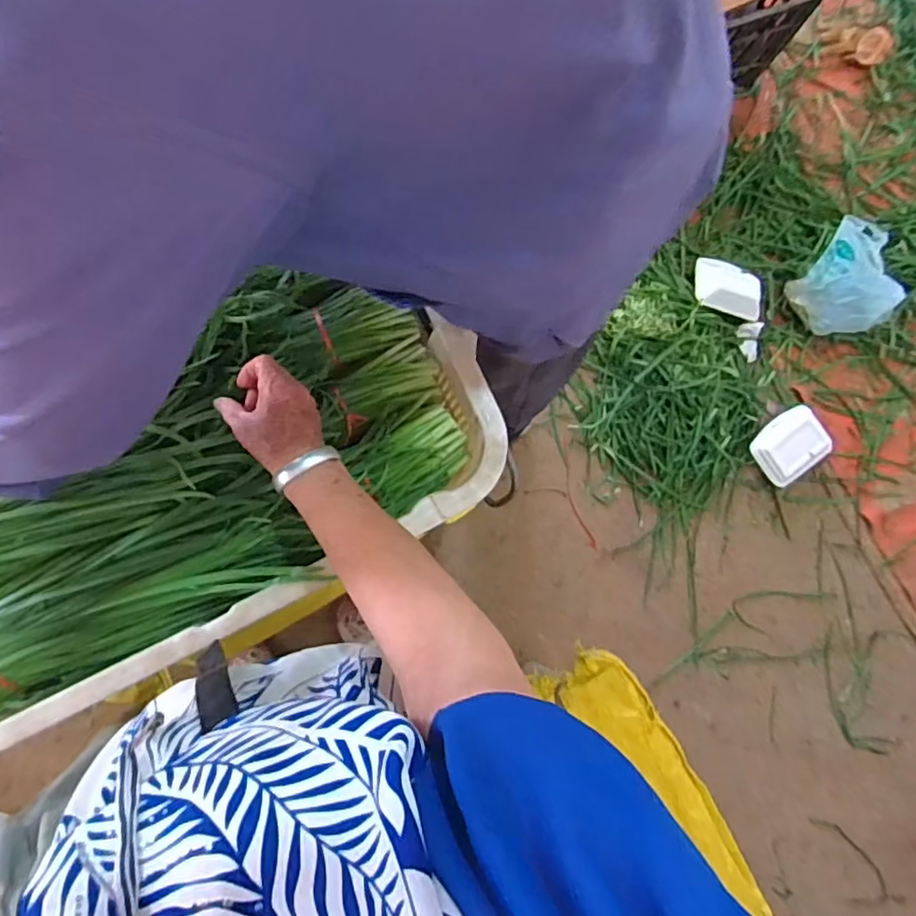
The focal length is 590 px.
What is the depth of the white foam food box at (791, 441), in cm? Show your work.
Edges: (759, 469), (821, 423)
Real span ≈ 16.8 cm
Span in the image = √((821 - 759)² + (469 - 423)²) = 77 px
Distance = focal length × real span / span in the image = 590 × 16.8 / 77 = 128.7 cm
